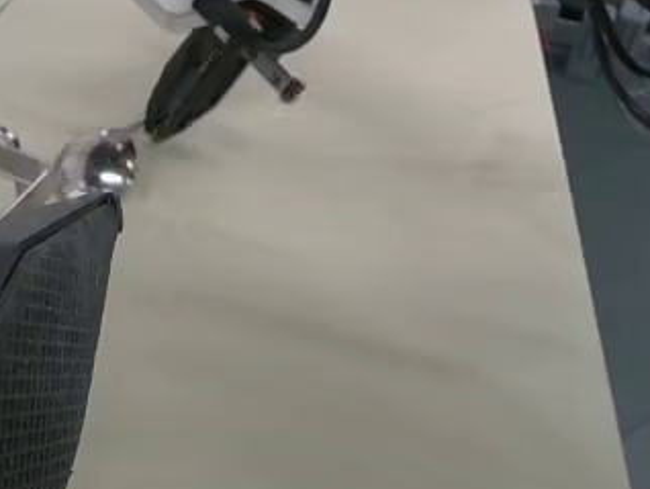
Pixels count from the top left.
- Give me the depth of the surface at (213, 211). Answer in a sentence.
- Measured from the camera, the surface at (213, 211) is 17 inches away.
- Where along the depth axis is the surface at (199, 97), counting from the camera? Answer in a sentence.
- The z-distance from the camera to the surface at (199, 97) is 17 inches.
- Find out if the surface at (426, 232) is farther than 30 inches from the camera
True or false?
- false
- please estimate depth for the surface at (446, 187)
Answer in a sentence.
- The camera sees the surface at (446, 187) at a depth of 19 inches.
- Please report the distance between the lens and the surface at (559, 248). Answer in a sentence.
- The picture puts the surface at (559, 248) at a depth of 18 inches.
- Estimate the camera's range to the surface at (178, 209). Tell me briefly.
- The depth of the surface at (178, 209) is 17 inches.
- What's the distance to the surface at (338, 195) from the camera position? Answer in a sentence.
- The surface at (338, 195) appears at a camera distance of 18 inches.
